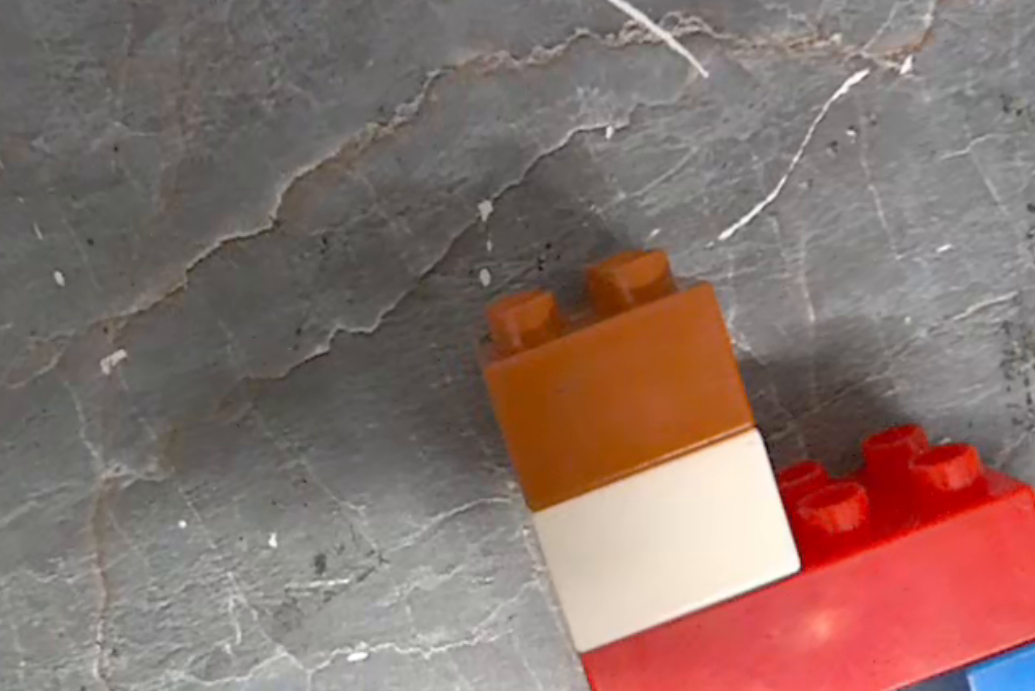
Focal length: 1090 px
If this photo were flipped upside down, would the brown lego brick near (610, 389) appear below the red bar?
yes
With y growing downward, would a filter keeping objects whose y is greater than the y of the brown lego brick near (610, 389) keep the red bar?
yes
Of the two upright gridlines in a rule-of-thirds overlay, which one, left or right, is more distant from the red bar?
left
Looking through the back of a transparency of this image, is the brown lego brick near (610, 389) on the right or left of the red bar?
right
